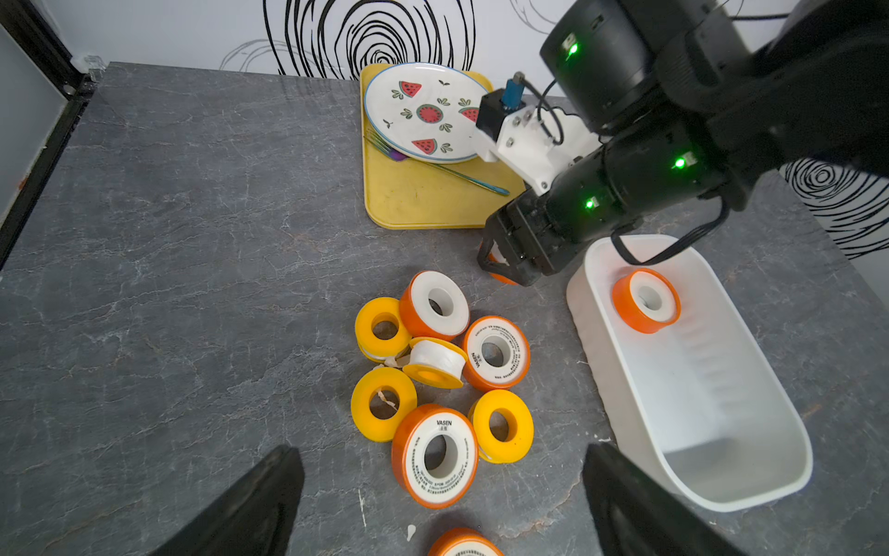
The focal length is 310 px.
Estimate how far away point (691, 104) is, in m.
0.15
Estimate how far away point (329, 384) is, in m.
0.30
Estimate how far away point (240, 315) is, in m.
0.31
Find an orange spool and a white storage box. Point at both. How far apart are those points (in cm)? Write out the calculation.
Orange spool: pixel (436, 487), depth: about 24.9 cm
White storage box: pixel (705, 420), depth: about 34.0 cm
Offset in the image plane: about 29.4 cm
Depth offset = 34.0 - 24.9 = 9.1 cm
Total distance = sqrt(offset in the image plane^2 + depth offset^2) = sqrt(29.4^2 + 9.1^2) = 30.8 cm
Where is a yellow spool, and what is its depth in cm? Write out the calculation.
Location: (498, 452)
Opposite edges: (476, 434), (532, 417)
Size in pixels = sqrt((532 - 476)^2 + (434 - 417)^2) = 59 px
Real size: about 5.6 cm
Distance from the camera = focal length * real size / size in pixels = 310 * 5.6 / 59 = 29.4 cm
